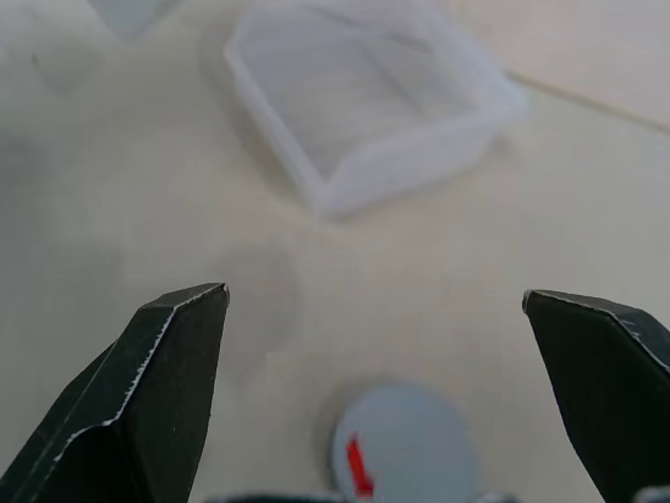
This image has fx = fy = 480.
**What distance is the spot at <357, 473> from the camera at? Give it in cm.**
14.9 cm

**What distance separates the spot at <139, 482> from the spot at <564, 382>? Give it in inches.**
2.8 in

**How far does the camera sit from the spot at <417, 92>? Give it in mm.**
280 mm

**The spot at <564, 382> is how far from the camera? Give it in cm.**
8.7 cm

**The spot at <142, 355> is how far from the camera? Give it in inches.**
2.6 in

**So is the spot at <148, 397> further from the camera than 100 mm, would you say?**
no

